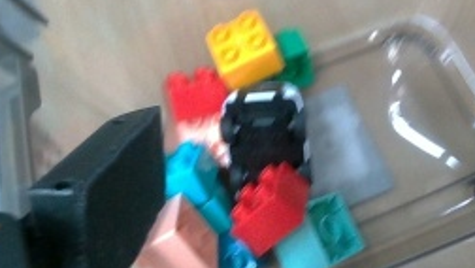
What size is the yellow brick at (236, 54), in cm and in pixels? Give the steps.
Actual span: about 3.3 cm
Opposite edges: (215, 65), (272, 36)
Span in the image = sqrt((272 - 215)^2 + (65 - 36)^2) = 64 px
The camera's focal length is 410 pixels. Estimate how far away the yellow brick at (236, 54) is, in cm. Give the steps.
Depth = focal length * actual span / span in the image = 410 * 3.3 / 64 = 21.1 cm
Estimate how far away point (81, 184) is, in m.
0.062
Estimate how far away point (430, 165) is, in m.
0.234
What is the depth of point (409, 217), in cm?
22.4
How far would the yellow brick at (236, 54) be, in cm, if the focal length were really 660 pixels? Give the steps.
Depth = focal length * actual span / span in the image = 660 * 3.3 / 64 = 34.0 cm
